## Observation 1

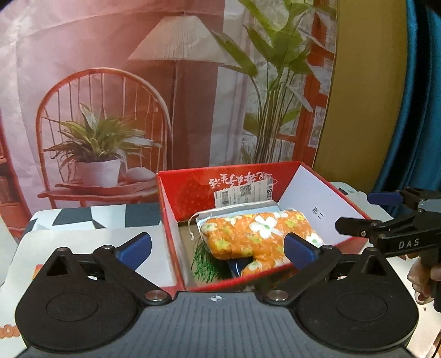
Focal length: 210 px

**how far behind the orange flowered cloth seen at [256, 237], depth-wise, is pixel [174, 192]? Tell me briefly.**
Looks like 0.066 m.

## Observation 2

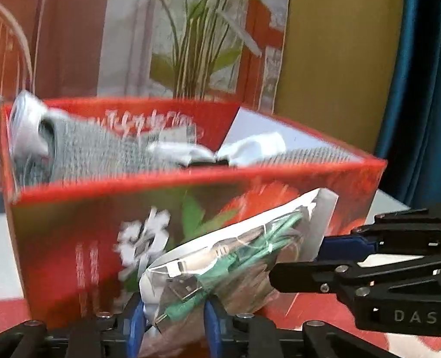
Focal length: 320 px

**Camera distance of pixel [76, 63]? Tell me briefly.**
It's roughly 0.463 m from the lens.

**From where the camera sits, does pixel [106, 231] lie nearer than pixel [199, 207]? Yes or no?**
yes

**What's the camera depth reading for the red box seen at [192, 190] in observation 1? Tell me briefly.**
I'd estimate 0.363 m.

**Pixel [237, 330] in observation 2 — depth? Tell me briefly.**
Somewhere near 0.097 m.

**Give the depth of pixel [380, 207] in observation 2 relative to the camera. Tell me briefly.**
About 0.515 m from the camera.

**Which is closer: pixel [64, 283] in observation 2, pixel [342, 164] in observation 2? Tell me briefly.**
Pixel [64, 283] in observation 2 is nearer the lens.

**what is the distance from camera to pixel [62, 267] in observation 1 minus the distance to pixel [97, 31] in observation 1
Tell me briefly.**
Looks like -0.240 m.

